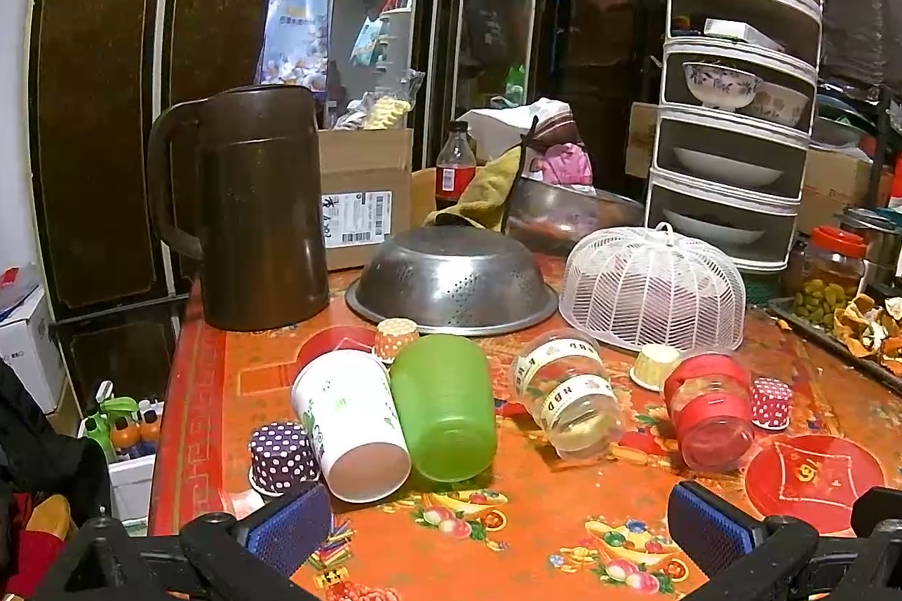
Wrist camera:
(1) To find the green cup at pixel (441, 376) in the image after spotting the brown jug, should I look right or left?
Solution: right
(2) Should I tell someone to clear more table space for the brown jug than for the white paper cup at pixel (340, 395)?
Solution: yes
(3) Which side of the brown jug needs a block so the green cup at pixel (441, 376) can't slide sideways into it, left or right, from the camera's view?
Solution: right
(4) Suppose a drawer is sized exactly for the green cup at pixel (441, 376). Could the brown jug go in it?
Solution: no
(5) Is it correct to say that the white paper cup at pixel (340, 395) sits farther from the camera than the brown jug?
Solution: no
